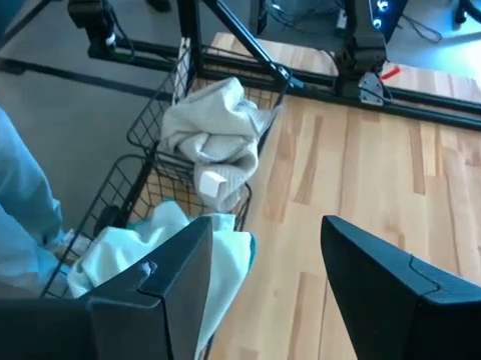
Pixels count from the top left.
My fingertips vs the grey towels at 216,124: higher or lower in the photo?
lower
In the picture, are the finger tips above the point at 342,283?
yes
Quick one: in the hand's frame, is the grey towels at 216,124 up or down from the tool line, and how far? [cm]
4.9 cm down
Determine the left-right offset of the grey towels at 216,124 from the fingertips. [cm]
5.7 cm to the left
